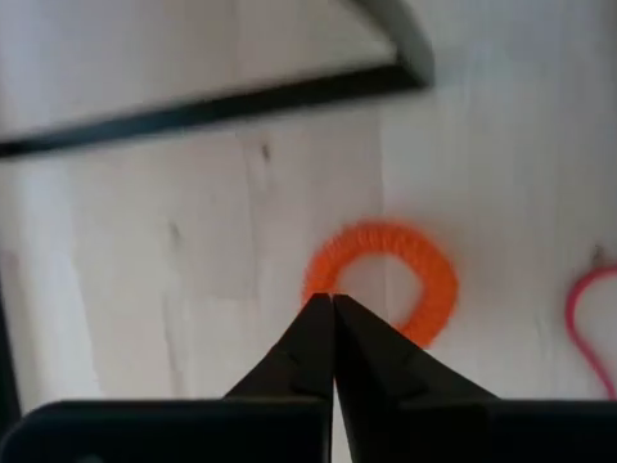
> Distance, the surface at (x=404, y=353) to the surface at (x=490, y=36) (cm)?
About 8.7 centimeters apart.
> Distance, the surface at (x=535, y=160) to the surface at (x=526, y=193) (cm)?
About 0.9 centimeters apart.
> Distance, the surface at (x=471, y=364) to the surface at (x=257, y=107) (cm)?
About 10.5 centimeters apart.
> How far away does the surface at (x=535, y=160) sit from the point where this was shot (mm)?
It's roughly 112 millimeters from the lens.
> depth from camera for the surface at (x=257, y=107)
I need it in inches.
Somewhere near 5.5 inches.
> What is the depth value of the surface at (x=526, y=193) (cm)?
Maybe 11.4 centimeters.
